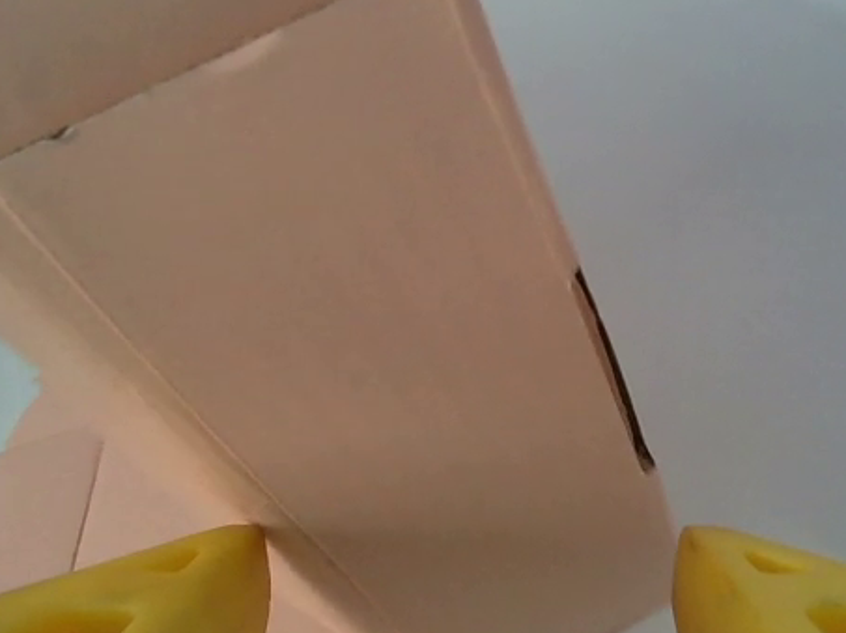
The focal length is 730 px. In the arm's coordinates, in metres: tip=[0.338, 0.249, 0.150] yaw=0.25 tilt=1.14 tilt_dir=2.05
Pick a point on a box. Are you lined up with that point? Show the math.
Box: pixel (338, 318)
Going straight down, the gripper lands at: (520, 578)
Error right in the picture ≈ 0.000 m
Error up in the picture ≈ 0.016 m
Picture right, in the arm's axes = (cos(yaw), sin(yaw)) = (cos(0.25), sin(0.25)) = (0.969, 0.247)
Picture up, in the arm's axes = (-sin(yaw), cos(yaw)) = (-0.247, 0.969)
Move = error right × picture right + error up × picture up = 0.000 × (0.969, 0.247) + 0.016 × (-0.247, 0.969) = (-0.004, 0.016) m
Goal = tip + move = (0.338, 0.249) + (-0.004, 0.016) = (0.334, 0.265) m
Length of the move = √((-0.004)² + 0.016²) = 0.016 m
Lined up (within 0.02 m)? 0.016 < 0.02, so yes
